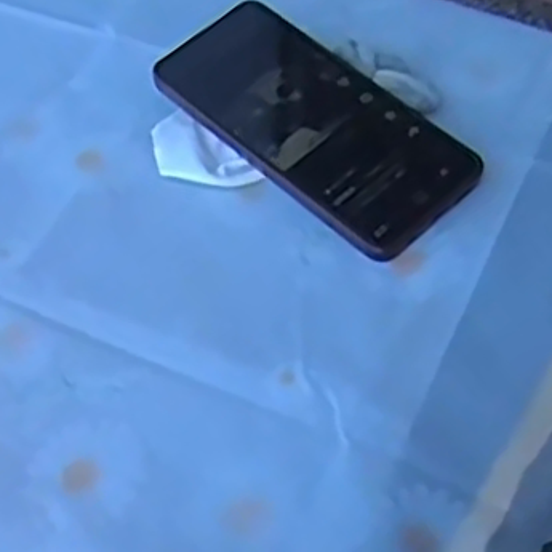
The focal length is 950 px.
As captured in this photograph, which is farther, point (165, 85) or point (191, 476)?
point (165, 85)

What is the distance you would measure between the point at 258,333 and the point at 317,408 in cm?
4.7

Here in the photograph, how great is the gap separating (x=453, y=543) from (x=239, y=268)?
0.160m

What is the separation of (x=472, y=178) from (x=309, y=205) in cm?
7.9

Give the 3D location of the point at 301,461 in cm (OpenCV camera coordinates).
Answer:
(1.0, 7.3, 37.1)

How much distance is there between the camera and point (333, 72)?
1.620 ft

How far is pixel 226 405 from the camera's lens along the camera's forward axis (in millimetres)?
391

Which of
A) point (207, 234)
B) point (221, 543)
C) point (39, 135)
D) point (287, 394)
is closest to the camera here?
point (221, 543)

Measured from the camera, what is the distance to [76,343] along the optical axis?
0.417 metres

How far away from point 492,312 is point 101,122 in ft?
0.750

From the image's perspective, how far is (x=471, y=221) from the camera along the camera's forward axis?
0.450m

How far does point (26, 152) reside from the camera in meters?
0.497

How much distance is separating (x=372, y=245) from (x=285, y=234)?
0.042 m

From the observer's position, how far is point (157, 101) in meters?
0.507

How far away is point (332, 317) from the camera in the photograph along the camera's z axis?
42.0 centimetres

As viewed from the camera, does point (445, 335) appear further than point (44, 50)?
No

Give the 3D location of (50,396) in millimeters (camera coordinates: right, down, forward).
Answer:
(-96, 51, 401)

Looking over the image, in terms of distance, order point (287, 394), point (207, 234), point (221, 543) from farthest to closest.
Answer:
point (207, 234) > point (287, 394) > point (221, 543)

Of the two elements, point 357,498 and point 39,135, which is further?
point 39,135

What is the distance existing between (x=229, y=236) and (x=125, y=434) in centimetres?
11.5

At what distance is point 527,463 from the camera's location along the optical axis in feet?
1.230

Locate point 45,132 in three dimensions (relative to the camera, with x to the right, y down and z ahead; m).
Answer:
(-0.124, -0.077, 0.508)

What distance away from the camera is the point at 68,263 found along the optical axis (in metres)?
0.445
